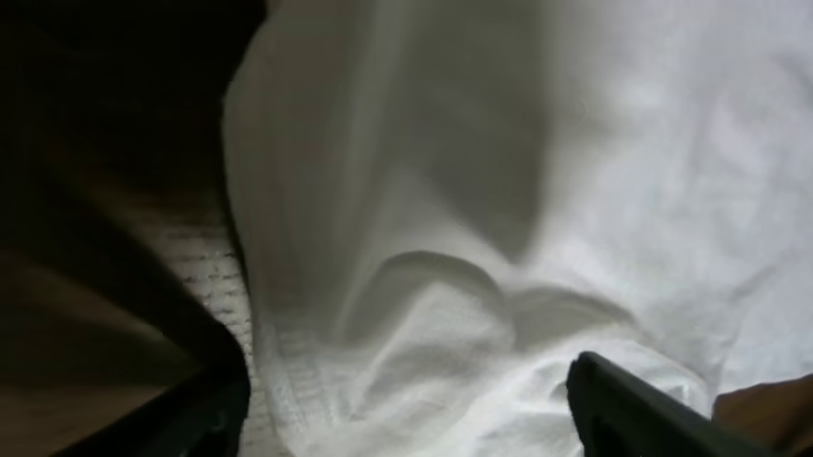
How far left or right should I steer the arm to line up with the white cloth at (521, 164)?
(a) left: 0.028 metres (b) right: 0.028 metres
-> b
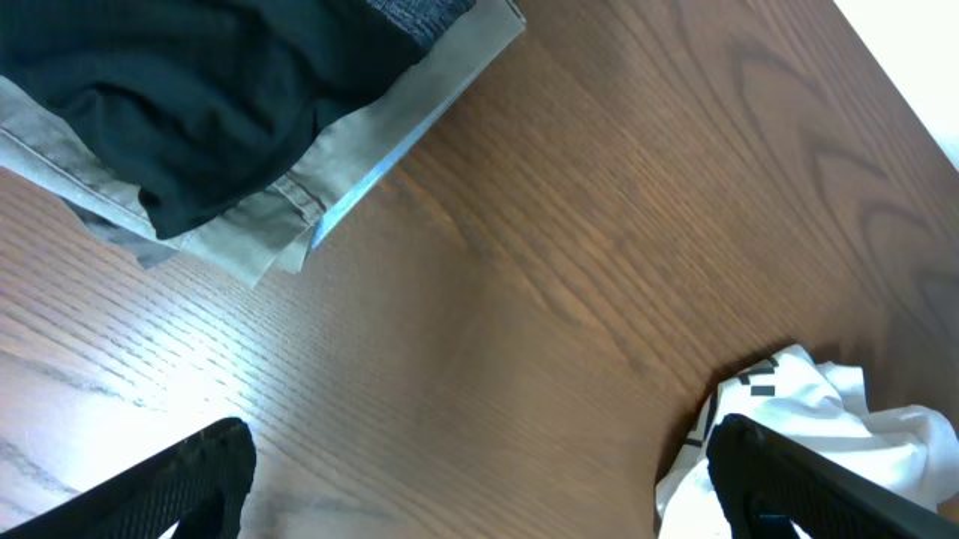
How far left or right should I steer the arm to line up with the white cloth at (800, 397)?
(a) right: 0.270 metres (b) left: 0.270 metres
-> a
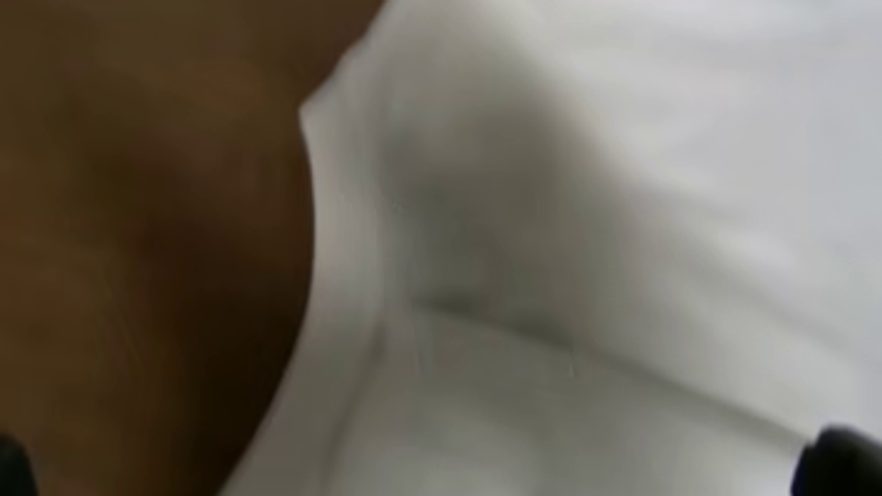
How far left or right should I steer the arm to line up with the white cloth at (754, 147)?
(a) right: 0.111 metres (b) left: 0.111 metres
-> a
